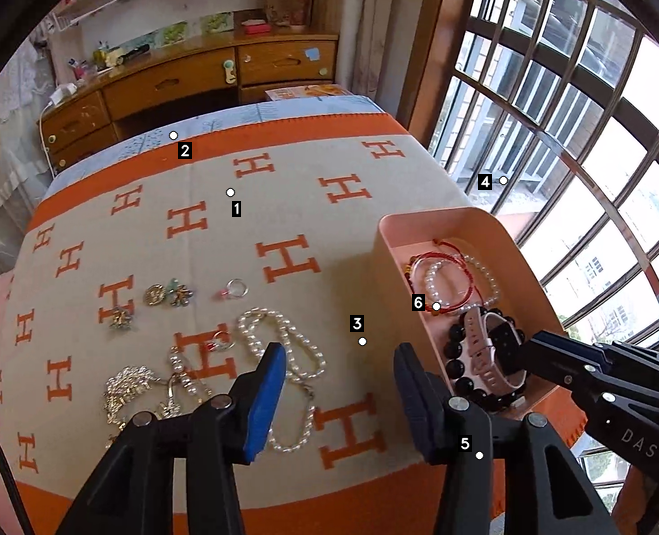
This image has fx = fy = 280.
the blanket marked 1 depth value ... 282 mm
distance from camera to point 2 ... 363 mm
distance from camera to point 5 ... 48 mm
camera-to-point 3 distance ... 200 mm
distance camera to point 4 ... 1296 mm
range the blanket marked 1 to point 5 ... 304 mm
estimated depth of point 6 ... 209 mm
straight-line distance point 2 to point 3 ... 424 mm
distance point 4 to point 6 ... 1512 mm
